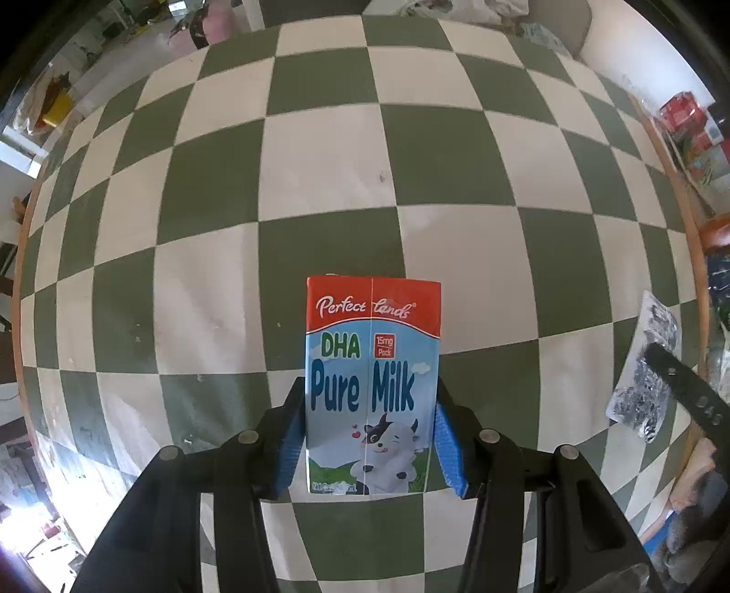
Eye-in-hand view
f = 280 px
Pick the farther one: the point at <562, 497> or the point at <291, 493>.
Answer:
The point at <291, 493>
Depth of the point at <230, 307> from the viewer?
Answer:
Approx. 13.9 cm
What depth does the camera see the point at <456, 423> at?
Answer:
Approx. 8.0 cm
How far is the point at <393, 414> from where the picture was taken?
Answer:
Approx. 9.3 cm
